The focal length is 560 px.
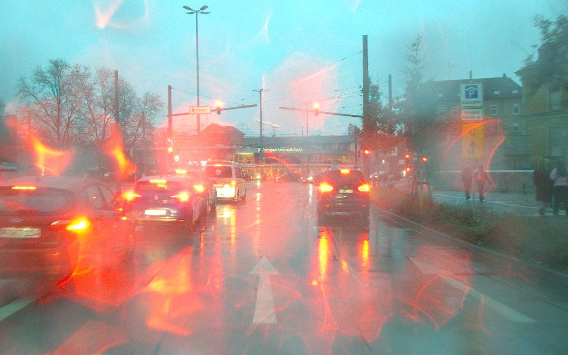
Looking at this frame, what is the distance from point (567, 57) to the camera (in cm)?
860

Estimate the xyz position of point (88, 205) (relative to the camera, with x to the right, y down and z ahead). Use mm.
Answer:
(-2516, 350, 7163)

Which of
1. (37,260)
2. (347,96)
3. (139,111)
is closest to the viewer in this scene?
(37,260)

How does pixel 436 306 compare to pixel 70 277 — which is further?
pixel 436 306

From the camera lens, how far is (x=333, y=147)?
19508mm

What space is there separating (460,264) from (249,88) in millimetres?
26917

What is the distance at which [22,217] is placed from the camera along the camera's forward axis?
21.8 ft

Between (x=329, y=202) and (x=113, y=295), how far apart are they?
13.0m

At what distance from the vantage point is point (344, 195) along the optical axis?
63.5ft

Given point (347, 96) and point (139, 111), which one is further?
point (139, 111)

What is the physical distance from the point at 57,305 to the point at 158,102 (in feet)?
108

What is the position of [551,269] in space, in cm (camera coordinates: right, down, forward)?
(422, 139, 883)

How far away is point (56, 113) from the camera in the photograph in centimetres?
686

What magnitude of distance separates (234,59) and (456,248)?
27.3 meters

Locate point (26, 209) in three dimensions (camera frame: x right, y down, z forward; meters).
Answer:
(-3.09, 0.36, 6.67)

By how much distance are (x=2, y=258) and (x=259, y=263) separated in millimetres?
4358

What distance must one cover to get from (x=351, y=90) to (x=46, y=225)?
9.76 meters

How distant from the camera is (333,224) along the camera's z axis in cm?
1954

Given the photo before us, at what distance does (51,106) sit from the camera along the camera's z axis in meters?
6.71

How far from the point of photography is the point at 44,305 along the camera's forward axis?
6.61 metres

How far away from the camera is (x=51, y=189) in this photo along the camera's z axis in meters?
6.81

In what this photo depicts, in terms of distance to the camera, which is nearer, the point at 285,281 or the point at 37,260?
the point at 37,260

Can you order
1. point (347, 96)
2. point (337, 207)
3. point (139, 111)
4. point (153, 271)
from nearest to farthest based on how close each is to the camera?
point (153, 271), point (347, 96), point (337, 207), point (139, 111)
